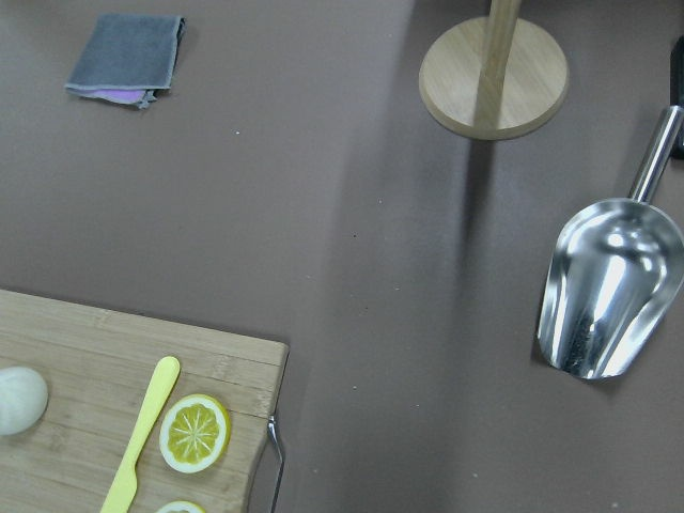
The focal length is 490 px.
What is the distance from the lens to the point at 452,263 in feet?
1.491

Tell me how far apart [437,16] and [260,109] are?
22.5cm

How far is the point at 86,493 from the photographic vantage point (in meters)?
0.417

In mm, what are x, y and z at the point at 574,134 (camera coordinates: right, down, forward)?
(224, -117, 479)

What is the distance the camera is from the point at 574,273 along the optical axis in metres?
0.406

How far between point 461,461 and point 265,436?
16.2 centimetres

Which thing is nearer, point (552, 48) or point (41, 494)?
point (41, 494)

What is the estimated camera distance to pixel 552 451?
1.275 feet

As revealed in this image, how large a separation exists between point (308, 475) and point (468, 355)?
0.168 meters

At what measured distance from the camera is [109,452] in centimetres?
42.6

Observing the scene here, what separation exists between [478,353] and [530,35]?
0.334 meters

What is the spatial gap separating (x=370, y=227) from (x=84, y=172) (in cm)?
33.6

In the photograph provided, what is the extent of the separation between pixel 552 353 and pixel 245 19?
19.95 inches

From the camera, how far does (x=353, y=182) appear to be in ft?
1.642

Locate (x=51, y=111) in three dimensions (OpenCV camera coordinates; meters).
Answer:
(-0.355, -0.175, 0.601)

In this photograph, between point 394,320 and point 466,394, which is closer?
point 466,394

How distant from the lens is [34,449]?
0.438m

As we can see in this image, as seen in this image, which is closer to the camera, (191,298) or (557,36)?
(191,298)

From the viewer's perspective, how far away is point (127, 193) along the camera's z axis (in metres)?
0.541

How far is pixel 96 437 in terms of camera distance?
433 millimetres

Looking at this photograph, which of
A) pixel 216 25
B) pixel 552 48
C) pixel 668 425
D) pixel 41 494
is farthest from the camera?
pixel 216 25

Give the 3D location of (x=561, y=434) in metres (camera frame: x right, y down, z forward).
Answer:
(0.173, 0.143, 0.392)

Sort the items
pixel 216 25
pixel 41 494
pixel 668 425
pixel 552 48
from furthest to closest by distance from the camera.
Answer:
pixel 216 25
pixel 552 48
pixel 41 494
pixel 668 425
